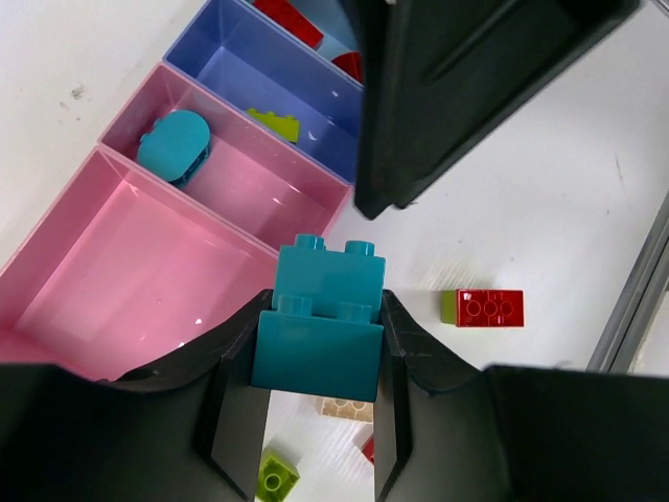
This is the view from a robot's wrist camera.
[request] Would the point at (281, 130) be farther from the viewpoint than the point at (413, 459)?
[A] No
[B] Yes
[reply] [B]
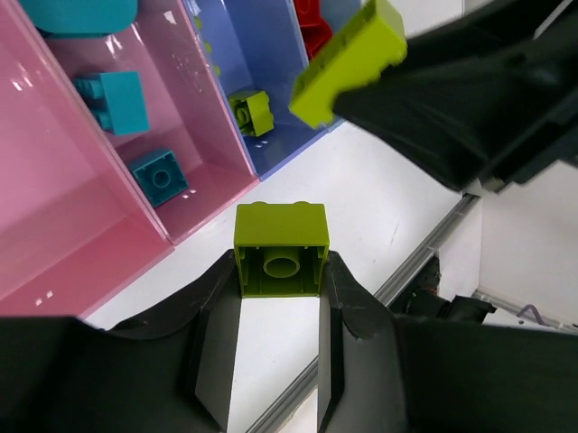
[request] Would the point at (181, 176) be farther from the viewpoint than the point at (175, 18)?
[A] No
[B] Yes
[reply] [B]
